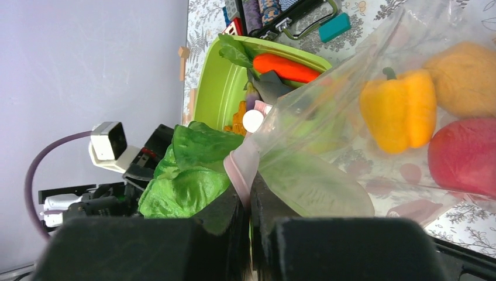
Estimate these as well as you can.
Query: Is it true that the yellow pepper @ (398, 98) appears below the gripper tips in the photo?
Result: No
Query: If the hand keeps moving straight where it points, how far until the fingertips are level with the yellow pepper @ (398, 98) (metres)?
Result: 0.139 metres
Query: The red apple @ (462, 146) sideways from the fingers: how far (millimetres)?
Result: Right 225 millimetres
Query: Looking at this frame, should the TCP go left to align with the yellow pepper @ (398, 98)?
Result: No
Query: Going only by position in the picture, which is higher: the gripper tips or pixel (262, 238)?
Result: The gripper tips
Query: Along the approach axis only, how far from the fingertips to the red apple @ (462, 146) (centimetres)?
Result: 8.6 centimetres
